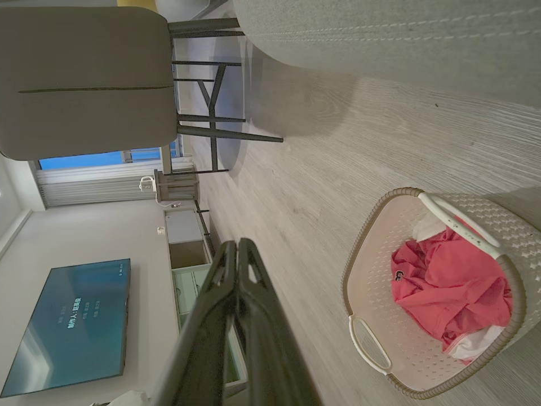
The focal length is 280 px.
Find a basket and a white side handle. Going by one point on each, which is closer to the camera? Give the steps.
Basket: pixel (397, 348), depth ≈ 47.2 cm
White side handle: pixel (437, 204), depth ≈ 33.4 cm
Compare the depths: 33.4 < 47.2
Closer to the camera: white side handle
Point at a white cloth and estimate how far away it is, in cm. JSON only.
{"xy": [470, 344], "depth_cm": 38.8}
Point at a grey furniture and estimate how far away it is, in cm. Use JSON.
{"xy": [508, 51], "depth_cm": 12.7}
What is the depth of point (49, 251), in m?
2.92
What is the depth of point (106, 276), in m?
2.46
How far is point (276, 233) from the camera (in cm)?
125.0
